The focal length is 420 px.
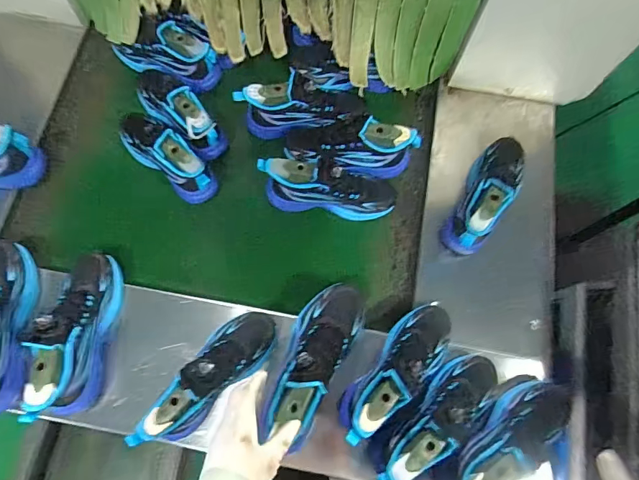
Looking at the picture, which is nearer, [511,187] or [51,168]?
[511,187]

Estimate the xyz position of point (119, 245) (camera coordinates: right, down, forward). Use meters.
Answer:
(-0.452, 0.013, 0.939)

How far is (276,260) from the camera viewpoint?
0.953 metres

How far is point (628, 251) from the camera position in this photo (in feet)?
2.295

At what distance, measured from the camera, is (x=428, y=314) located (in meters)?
0.696

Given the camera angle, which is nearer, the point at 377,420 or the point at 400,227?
the point at 377,420

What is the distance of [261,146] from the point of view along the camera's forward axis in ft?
3.050

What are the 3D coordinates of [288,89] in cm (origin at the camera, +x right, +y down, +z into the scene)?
(-5.8, -27.7, 78.7)

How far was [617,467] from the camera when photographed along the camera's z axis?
49.9 cm

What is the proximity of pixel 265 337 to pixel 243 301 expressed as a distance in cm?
27.2

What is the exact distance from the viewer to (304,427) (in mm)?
586

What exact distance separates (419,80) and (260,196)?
1.365 ft

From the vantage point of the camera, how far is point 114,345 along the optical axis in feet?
2.436

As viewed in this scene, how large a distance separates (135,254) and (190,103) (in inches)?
14.73

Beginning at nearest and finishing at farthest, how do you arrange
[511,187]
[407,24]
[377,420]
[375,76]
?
[377,420], [511,187], [407,24], [375,76]

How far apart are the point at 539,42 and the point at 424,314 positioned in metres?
0.572

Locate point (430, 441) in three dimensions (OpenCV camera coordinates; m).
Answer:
(0.155, 0.280, 0.588)

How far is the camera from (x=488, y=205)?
2.324ft

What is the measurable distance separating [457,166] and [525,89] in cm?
21.8

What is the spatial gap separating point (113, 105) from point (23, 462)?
93.8 centimetres

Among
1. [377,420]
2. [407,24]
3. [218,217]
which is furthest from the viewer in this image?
[218,217]

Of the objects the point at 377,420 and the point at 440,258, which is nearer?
the point at 377,420

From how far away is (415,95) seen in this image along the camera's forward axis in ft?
3.016
